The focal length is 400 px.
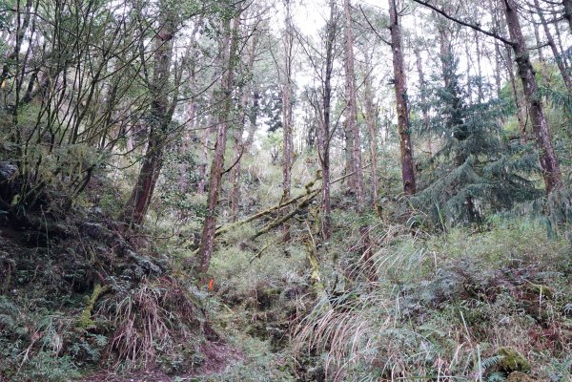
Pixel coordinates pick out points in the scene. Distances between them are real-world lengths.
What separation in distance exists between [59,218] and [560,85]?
58.9 feet

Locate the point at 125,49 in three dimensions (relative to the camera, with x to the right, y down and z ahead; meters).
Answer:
(-2.27, -2.00, 5.65)

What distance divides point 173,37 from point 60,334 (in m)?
5.07

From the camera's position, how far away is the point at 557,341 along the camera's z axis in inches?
146

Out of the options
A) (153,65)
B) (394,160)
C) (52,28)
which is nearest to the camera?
(52,28)

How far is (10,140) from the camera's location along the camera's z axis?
551 cm

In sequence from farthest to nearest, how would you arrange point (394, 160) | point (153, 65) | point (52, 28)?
point (394, 160) → point (153, 65) → point (52, 28)

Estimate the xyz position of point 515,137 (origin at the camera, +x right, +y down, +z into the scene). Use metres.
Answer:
(8.03, -1.89, 13.99)

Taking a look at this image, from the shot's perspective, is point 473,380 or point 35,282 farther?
point 35,282

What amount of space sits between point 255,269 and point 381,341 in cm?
627

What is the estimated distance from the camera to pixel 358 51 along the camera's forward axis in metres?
19.1

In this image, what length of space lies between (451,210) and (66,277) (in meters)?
7.71

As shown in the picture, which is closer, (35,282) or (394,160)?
(35,282)

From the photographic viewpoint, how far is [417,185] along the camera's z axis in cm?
1166

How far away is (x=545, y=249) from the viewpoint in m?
5.18

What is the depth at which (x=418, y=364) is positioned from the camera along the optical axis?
3.59 metres

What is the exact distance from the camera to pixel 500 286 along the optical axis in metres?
4.42

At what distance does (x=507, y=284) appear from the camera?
450 cm

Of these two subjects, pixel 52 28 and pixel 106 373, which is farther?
pixel 52 28

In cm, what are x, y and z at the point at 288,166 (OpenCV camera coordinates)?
(9, -88, 1439)

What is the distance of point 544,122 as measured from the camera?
20.5 ft

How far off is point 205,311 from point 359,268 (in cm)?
270

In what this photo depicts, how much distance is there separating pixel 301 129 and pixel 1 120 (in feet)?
61.4
